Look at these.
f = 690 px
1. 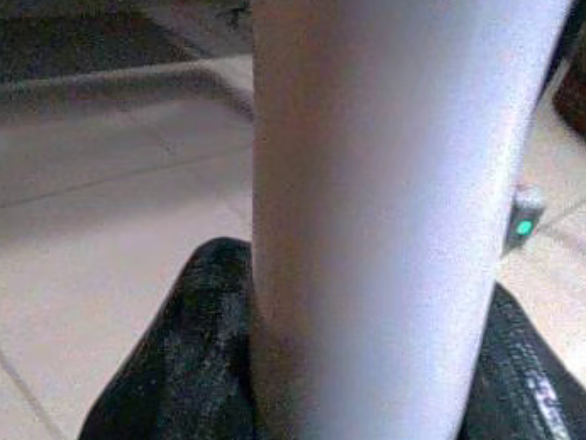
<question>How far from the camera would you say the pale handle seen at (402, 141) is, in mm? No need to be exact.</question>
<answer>53 millimeters.</answer>
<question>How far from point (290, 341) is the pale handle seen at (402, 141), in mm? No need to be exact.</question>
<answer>Roughly 21 millimeters in a straight line.</answer>
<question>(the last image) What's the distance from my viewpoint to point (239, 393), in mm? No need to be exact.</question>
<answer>It's 63 millimeters away.</answer>
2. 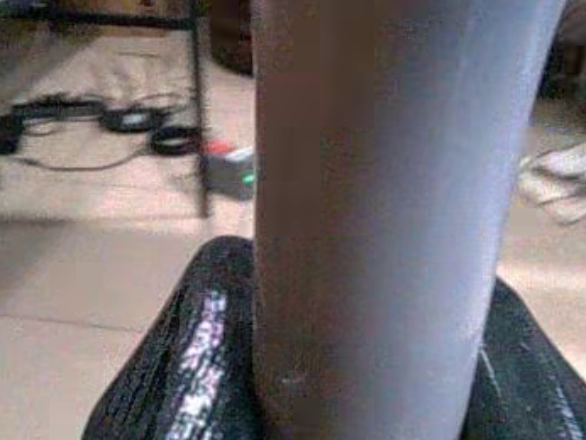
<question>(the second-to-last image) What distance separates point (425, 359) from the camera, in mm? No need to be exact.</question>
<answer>It's roughly 59 millimeters from the lens.</answer>
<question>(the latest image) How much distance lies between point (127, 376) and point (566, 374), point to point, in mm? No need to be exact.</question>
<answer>Best guess: 39 millimeters.</answer>
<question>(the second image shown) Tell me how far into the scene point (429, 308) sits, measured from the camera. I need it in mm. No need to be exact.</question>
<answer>Close to 55 millimeters.</answer>
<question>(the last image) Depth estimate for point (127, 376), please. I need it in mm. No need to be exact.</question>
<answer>I'd estimate 63 millimeters.</answer>
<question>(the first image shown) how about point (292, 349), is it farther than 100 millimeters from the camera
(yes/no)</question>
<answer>no</answer>
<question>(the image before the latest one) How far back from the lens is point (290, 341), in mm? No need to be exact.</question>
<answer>The camera is 61 millimeters from point (290, 341).</answer>
